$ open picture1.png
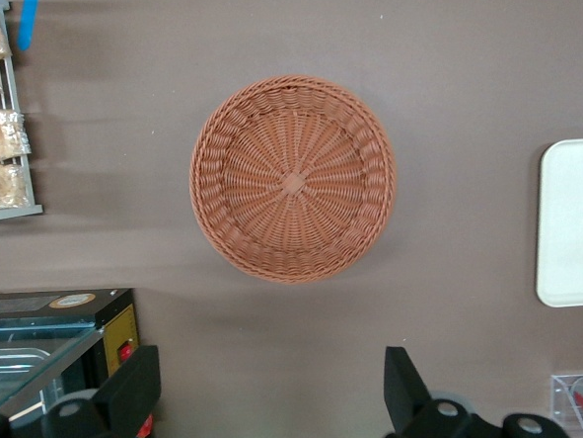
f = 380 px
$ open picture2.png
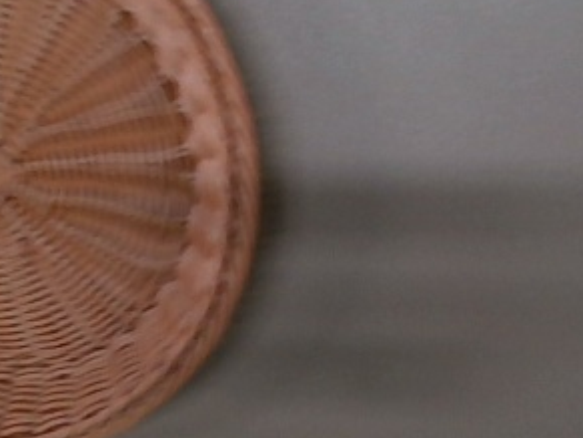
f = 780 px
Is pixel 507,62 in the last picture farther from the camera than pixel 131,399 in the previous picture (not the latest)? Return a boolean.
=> true
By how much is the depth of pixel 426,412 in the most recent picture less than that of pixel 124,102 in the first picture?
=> 17.6 cm
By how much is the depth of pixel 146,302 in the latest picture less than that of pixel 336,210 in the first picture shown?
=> 17.7 cm
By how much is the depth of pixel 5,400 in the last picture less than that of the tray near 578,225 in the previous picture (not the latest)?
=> 17.4 cm
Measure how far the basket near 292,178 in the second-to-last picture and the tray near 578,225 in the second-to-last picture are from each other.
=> 46.1 cm
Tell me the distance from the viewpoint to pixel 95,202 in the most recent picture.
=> 40.7 cm
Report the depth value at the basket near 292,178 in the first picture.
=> 58.8 cm
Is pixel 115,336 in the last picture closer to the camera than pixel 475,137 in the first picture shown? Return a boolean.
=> true
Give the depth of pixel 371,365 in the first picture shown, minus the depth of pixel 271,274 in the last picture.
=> 22.8 cm
